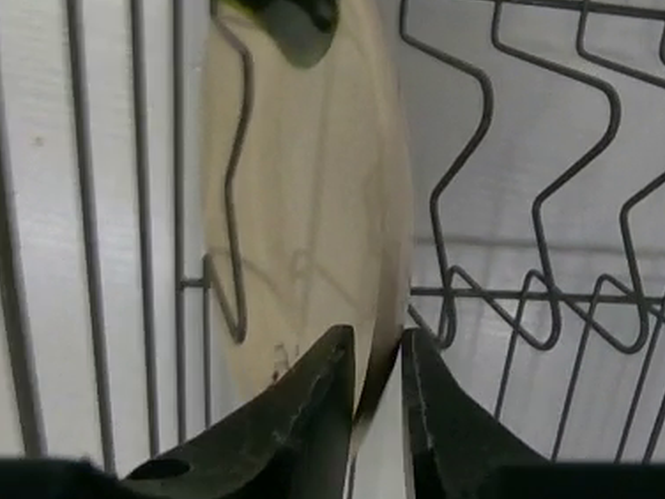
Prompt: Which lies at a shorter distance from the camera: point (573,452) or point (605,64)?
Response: Closer: point (605,64)

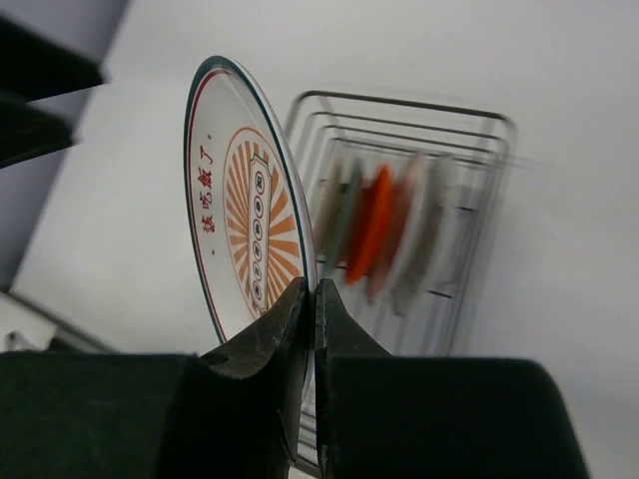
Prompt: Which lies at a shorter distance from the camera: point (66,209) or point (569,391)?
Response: Closer: point (569,391)

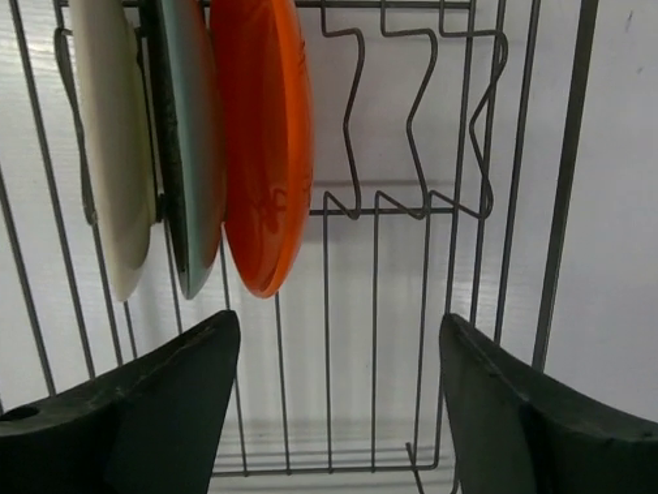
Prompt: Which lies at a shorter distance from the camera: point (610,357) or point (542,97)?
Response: Closer: point (542,97)

